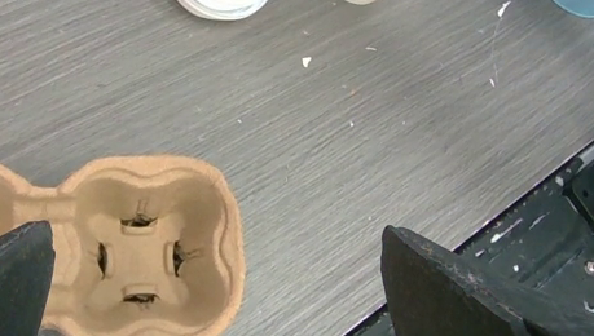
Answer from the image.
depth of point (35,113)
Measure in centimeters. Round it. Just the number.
36
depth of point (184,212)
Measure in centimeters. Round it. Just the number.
33
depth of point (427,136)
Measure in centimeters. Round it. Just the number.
49
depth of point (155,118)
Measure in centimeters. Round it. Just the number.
40
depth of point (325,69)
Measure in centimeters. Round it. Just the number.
47
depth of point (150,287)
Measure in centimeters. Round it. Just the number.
32
